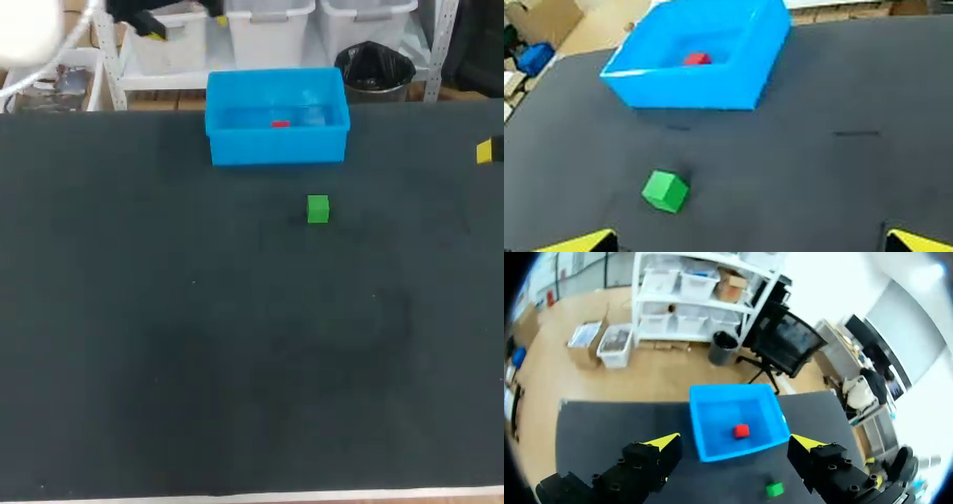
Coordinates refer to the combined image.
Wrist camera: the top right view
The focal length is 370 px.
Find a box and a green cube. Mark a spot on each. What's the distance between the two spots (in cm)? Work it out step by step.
Box: pixel (736, 82), depth ≈ 38.6 cm
Green cube: pixel (663, 193), depth ≈ 34.4 cm
Difference in the image plane ≈ 13.1 cm
Depth difference = 38.6 − 34.4 = 4.2 cm
Total distance = √(difference in the image plane² + depth difference²) = √(13.1² + 4.2²) = 13.8 cm
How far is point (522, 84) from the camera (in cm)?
268.8
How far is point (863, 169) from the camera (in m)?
0.313
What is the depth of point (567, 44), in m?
2.821
